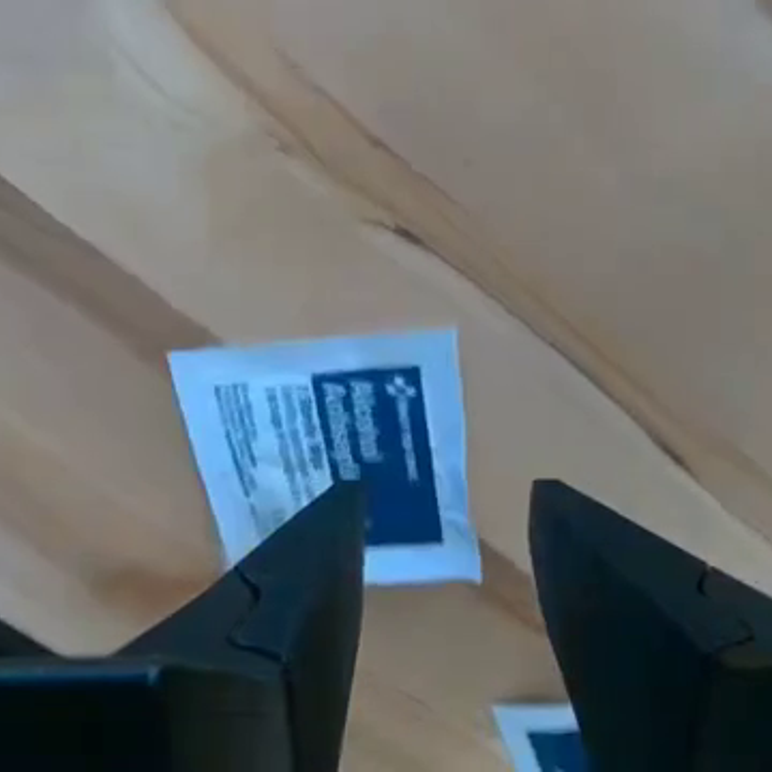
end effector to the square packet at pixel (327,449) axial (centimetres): 2.3
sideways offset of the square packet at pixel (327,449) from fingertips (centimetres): 2.1 left
